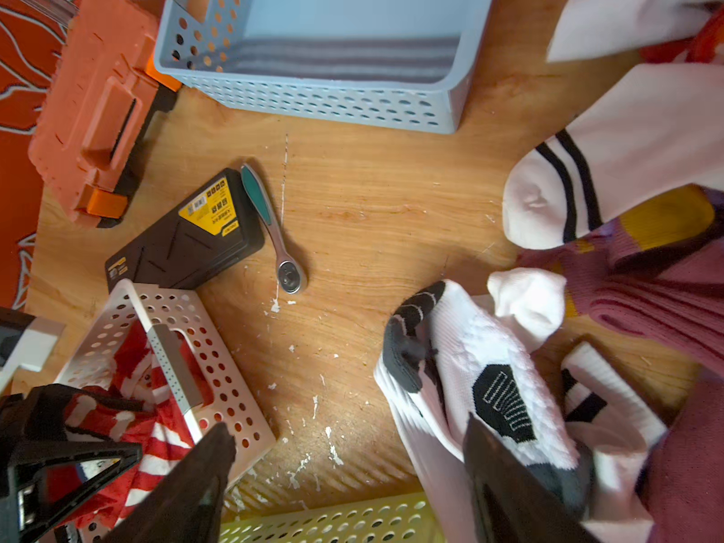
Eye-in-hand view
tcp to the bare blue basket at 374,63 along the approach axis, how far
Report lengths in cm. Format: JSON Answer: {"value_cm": 27.1}
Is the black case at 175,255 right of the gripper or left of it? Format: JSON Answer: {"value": "left"}
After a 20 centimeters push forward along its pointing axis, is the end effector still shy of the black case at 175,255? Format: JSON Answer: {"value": true}
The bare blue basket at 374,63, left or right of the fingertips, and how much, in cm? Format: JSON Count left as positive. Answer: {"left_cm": -2.2}
